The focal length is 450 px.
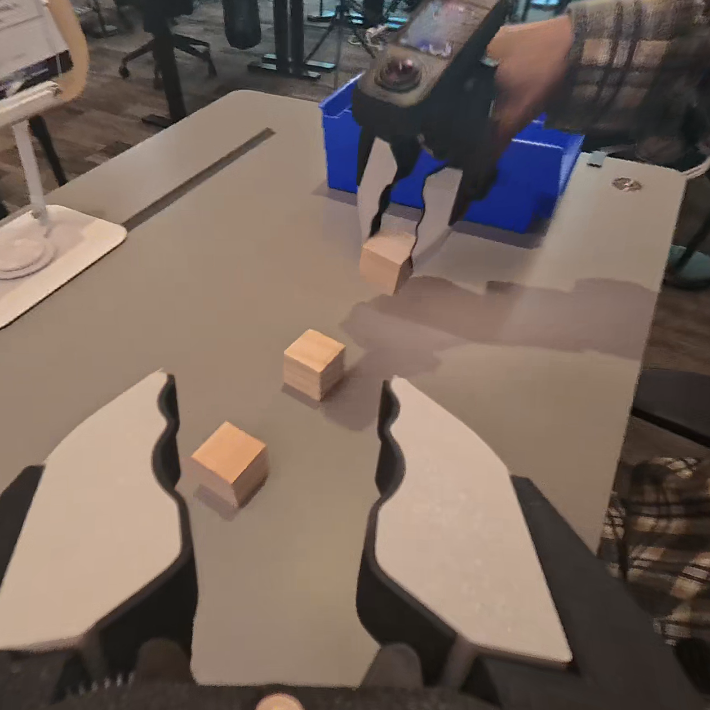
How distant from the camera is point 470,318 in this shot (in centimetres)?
48.9

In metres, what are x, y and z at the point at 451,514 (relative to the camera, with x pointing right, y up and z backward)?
(0.017, -0.029, -0.082)

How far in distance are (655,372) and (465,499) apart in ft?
1.709

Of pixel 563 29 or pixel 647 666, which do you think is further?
pixel 563 29

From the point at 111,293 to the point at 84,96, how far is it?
10.919 ft

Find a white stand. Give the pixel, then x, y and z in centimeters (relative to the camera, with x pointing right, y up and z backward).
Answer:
(12, 263), at (-40.0, 10.7, -49.1)

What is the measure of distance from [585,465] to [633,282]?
0.856 ft

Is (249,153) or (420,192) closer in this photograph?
(420,192)

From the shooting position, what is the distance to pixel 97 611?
0.055 meters

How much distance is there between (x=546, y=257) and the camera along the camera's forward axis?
57.3 cm

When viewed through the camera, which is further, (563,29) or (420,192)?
(420,192)

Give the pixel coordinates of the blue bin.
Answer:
(504, 182)

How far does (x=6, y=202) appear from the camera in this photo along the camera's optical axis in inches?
80.29

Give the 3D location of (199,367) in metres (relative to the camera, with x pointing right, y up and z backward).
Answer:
(-0.149, -0.012, -0.415)

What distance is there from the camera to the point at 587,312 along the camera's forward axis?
0.506 metres

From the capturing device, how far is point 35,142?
2.480 meters

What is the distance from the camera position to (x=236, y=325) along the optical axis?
1.508 feet

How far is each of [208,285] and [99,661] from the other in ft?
1.581

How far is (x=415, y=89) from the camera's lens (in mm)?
270
